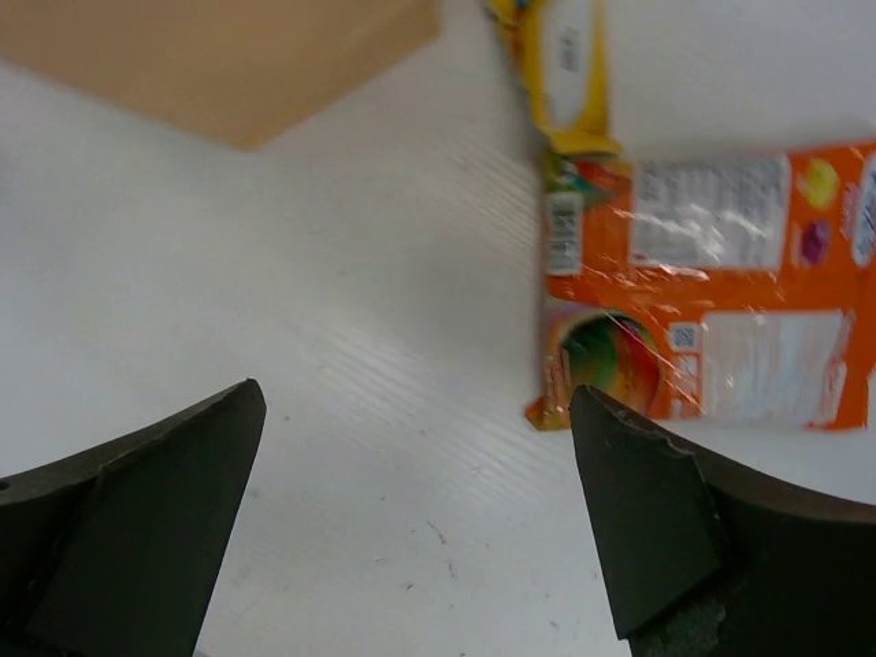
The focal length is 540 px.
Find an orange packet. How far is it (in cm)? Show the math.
Position in the image: (709, 284)
Opposite edges: (700, 160), (702, 416)
Span in pixels = √((702 − 700)² + (416 − 160)²) = 256 px
Physical span ≈ 10.9 cm
Depth = focal length × physical span ÷ span in pixels = 540 × 10.9 ÷ 256 = 23.0 cm
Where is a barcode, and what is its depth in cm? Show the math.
Position in the image: (564, 211)
Opposite edges: (564, 192), (564, 274)
Span in pixels = 274 − 192 = 82 px
Physical span ≈ 3.6 cm
Depth = focal length × physical span ÷ span in pixels = 540 × 3.6 ÷ 82 = 23.7 cm
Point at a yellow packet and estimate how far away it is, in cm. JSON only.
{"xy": [552, 37], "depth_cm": 20.7}
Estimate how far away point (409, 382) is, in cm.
27.7
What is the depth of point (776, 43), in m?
0.24
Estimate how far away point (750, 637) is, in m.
0.07
